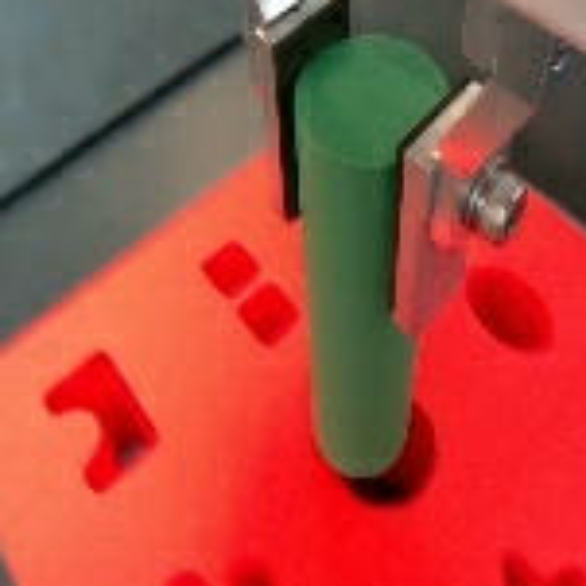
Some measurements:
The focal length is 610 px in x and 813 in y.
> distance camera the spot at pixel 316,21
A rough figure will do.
From where the picture was taken, the spot at pixel 316,21 is about 13 cm away.
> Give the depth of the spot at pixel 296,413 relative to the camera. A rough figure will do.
The camera sees the spot at pixel 296,413 at a depth of 21 cm.
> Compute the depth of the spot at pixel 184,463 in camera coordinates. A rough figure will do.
Along the camera's viewing axis, the spot at pixel 184,463 is 21 cm out.
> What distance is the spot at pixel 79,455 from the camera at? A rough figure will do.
In this image, the depth of the spot at pixel 79,455 is roughly 21 cm.
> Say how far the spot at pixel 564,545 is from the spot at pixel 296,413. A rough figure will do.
The 3D distance between the spot at pixel 564,545 and the spot at pixel 296,413 comes to 9 cm.
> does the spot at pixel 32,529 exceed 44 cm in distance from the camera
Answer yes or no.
no
